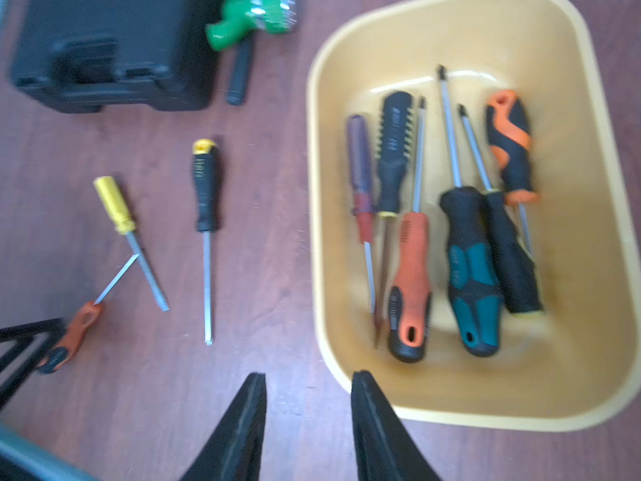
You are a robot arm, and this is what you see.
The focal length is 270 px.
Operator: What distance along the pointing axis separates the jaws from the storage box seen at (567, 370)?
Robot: 47 millimetres
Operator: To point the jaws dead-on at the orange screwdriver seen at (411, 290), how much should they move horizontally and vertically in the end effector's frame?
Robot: 69 millimetres to the right; 30 millimetres down
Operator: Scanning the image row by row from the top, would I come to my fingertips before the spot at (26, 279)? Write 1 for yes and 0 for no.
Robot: 0
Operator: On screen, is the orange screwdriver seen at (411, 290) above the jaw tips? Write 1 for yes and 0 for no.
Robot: 1
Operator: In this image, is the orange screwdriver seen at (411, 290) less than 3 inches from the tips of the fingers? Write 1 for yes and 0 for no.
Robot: 0
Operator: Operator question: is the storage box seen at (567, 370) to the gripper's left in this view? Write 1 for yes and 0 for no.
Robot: 0
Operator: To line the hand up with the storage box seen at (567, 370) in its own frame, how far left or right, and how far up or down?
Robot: 148 millimetres to the right; 48 millimetres down
